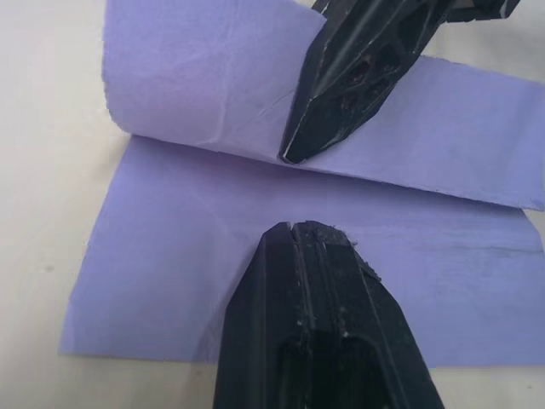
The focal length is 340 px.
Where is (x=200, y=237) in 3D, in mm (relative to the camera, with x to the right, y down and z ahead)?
(-20, 9, 91)

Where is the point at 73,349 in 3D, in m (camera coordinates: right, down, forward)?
(-0.044, 0.032, 0.073)

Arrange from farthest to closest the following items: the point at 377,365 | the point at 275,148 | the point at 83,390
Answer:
the point at 275,148 > the point at 83,390 > the point at 377,365

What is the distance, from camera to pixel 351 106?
0.290 ft

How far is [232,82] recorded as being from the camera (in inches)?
3.50

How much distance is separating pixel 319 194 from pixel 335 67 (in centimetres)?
4.1

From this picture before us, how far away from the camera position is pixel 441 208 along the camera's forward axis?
11.3 cm

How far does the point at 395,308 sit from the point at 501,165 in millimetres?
78

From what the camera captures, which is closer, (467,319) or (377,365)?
(377,365)

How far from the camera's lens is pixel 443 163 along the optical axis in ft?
0.354

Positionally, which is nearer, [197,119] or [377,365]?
[377,365]

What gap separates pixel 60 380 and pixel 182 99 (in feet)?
0.240

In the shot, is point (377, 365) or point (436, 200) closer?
point (377, 365)

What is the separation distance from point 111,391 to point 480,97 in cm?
13.1

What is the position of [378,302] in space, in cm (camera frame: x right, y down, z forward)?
(2.0, 1.9, 6.3)

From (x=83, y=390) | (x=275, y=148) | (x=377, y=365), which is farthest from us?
(x=275, y=148)

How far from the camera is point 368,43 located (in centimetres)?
7.7

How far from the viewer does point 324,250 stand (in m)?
0.072

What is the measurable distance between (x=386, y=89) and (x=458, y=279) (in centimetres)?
6.3

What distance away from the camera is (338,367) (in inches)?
2.14

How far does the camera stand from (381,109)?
99 millimetres

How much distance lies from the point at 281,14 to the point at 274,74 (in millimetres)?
14

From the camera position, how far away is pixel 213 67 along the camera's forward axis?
0.284 ft
